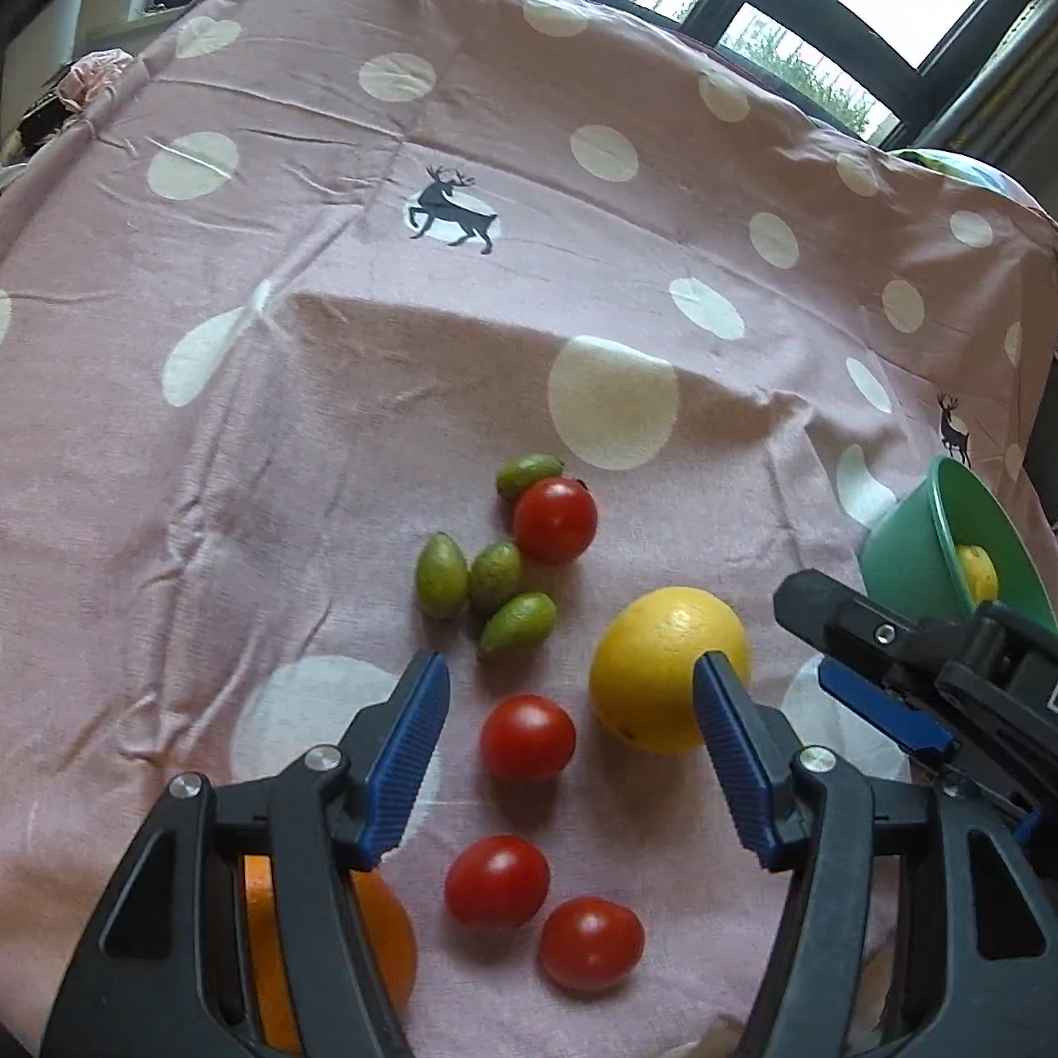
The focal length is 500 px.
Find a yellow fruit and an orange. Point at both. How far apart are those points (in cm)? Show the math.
Yellow fruit: pixel (641, 672), depth ≈ 13.9 cm
Orange: pixel (387, 923), depth ≈ 8.3 cm
Difference in the image plane ≈ 8.0 cm
Depth difference = 13.9 - 8.3 = 5.6 cm
Total distance = sqrt(difference in the image plane^2 + depth difference^2) = sqrt(8.0^2 + 5.6^2) = 9.8 cm
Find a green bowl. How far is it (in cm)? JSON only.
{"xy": [909, 562], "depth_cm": 19.8}
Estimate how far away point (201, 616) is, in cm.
11.1
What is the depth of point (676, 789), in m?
0.164
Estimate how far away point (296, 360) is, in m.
0.167
